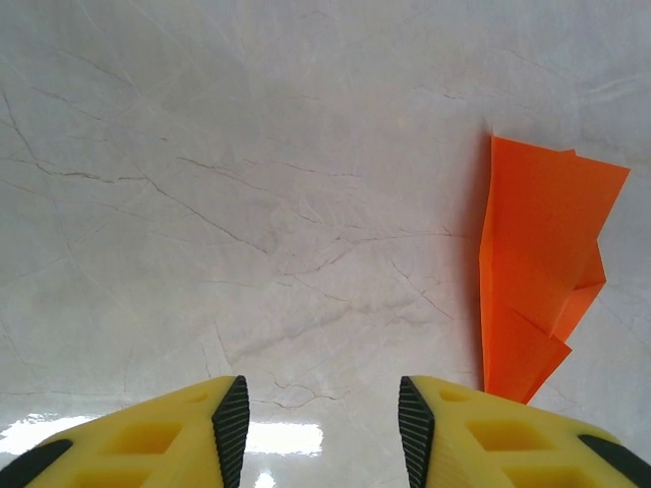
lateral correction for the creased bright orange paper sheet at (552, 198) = Right
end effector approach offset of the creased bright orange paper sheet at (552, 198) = 6 inches
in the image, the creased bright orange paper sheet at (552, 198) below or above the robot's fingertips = Above
